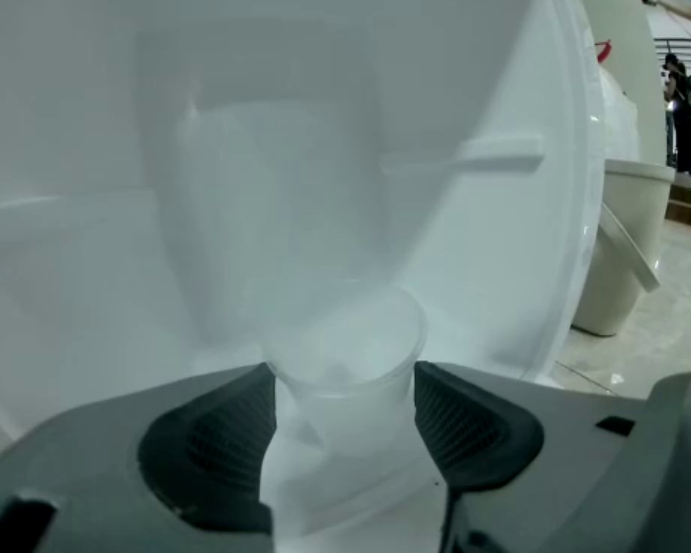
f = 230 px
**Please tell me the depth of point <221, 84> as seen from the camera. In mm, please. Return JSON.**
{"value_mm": 121}

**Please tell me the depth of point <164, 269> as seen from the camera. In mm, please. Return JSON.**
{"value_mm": 147}

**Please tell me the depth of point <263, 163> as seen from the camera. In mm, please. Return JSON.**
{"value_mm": 156}

